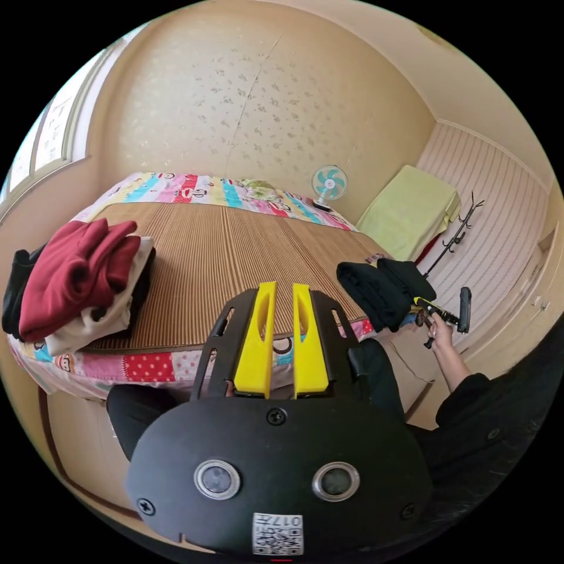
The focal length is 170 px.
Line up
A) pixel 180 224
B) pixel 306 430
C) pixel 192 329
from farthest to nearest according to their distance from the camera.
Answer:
1. pixel 180 224
2. pixel 192 329
3. pixel 306 430

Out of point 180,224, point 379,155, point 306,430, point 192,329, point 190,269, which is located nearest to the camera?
point 306,430

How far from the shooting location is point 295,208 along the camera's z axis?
4.190 ft

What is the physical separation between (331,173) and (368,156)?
82.8cm

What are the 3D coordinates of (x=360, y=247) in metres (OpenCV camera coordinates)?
(0.551, -0.292, 1.094)

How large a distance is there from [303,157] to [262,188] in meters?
0.663

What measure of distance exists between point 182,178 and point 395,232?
2476mm

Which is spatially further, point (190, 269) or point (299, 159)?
point (299, 159)

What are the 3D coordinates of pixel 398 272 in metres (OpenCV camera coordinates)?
(0.528, -0.071, 0.652)

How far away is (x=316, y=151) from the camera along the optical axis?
1402mm

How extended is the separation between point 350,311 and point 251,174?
62.51 inches

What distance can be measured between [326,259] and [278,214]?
0.507m

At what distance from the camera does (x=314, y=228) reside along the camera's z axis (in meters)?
1.061

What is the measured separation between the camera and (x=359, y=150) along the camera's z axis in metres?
1.460

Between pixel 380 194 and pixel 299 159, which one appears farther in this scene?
pixel 380 194

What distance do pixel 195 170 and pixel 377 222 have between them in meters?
2.326

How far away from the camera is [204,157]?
1.138m

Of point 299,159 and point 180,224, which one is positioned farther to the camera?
point 299,159

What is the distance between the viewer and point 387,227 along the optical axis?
1.914m

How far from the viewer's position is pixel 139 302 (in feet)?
0.970

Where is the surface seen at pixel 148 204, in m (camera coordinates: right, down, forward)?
(-0.721, -0.452, 0.644)

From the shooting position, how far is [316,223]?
1.169 meters

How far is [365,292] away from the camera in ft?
1.899
